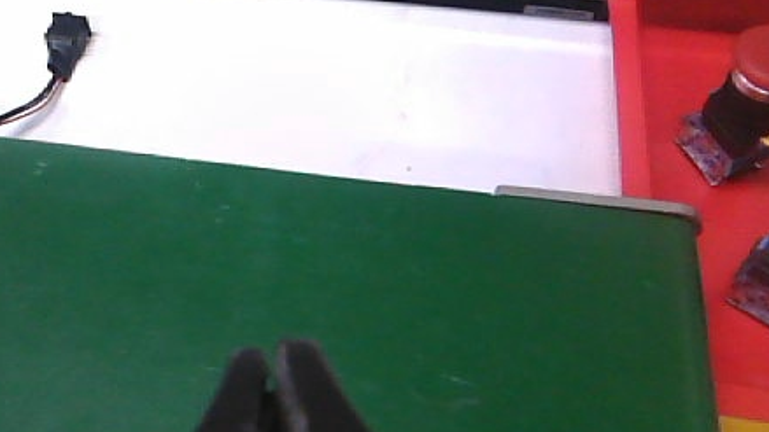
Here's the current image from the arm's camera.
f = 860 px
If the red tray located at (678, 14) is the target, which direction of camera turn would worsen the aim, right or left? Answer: left
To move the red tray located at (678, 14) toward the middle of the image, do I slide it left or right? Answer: left
